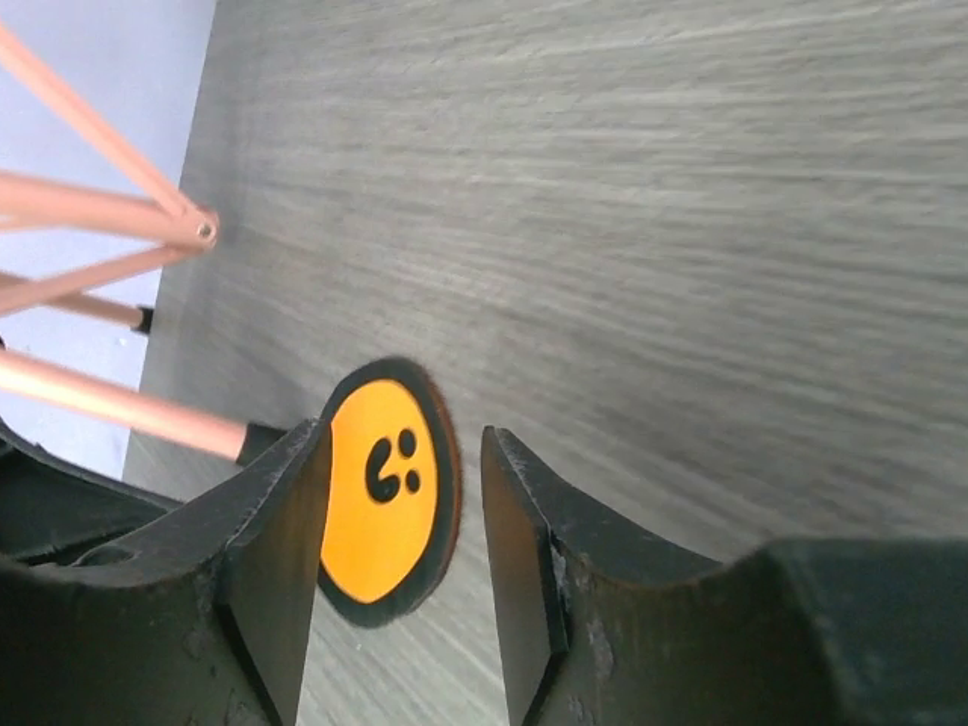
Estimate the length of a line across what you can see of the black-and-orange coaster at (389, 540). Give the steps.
Actual size ≈ 8.4 cm
Edges: (389, 621), (394, 358)
Size in the image = sqrt((394 - 389)^2 + (621 - 358)^2) = 263 px
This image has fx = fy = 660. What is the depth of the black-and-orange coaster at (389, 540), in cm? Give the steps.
Depth = focal length * actual size / size in the image = 660 * 8.4 / 263 = 21.1 cm
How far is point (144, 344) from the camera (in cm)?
42.6
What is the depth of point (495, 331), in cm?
18.5
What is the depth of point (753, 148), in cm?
13.4
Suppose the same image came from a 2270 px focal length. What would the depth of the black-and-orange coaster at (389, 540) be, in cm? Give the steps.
Depth = focal length * actual size / size in the image = 2270 * 8.4 / 263 = 72.5 cm
